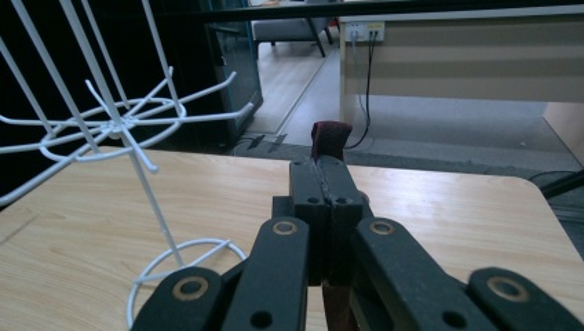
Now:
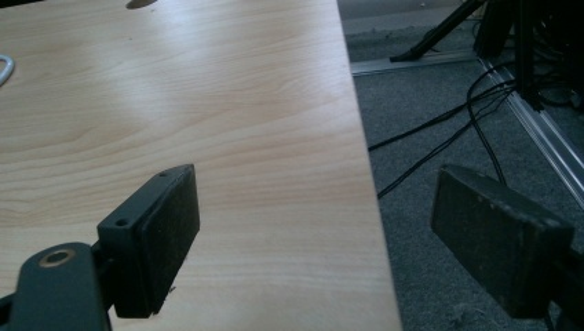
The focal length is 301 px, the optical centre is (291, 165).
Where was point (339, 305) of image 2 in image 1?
out of view
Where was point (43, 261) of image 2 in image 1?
on the gripper
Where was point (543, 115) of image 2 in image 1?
out of view
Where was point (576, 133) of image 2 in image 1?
out of view
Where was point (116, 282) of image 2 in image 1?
on the gripper
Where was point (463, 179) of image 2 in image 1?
on the gripper
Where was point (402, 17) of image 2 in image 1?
[502, 153]
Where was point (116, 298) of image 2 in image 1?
on the gripper
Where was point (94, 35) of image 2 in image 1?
hidden
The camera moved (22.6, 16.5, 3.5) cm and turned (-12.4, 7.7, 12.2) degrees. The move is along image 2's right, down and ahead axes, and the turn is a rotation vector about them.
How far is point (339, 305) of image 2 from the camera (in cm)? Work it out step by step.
In image 1: out of view, so can't triangulate
Estimated depth ≈ 12.0 cm
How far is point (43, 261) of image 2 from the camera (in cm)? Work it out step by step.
In image 1: it moves with the camera, so can't triangulate
Estimated depth ≈ 6.0 cm
